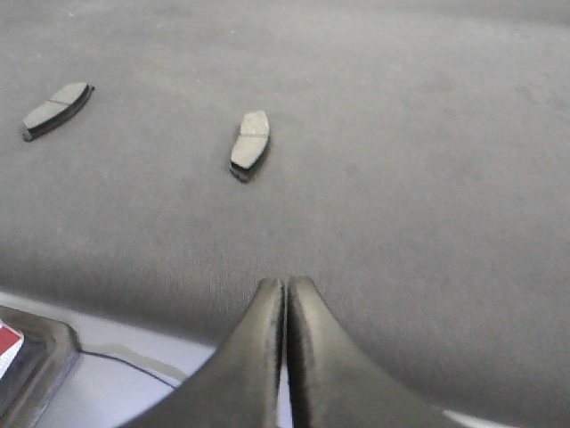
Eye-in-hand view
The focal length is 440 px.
**Find which of the spot at (291, 335) and the spot at (311, 251) lies farther from the camera.**
Seen from the camera, of the spot at (291, 335) and the spot at (311, 251) the further one is the spot at (311, 251).

**What is the distance between the camera and the spot at (199, 385) in cm? Roughly is fine.**
The spot at (199, 385) appears at a camera distance of 7 cm.

**What distance is the spot at (481, 191) from the camera at in cm? Roughly is fine.**
From the viewpoint of this photo, the spot at (481, 191) is 44 cm away.

**From where this photo was taken, how far away is the spot at (142, 71) in cm? Roughly is fine.**
The distance between the lens and the spot at (142, 71) is 61 cm.

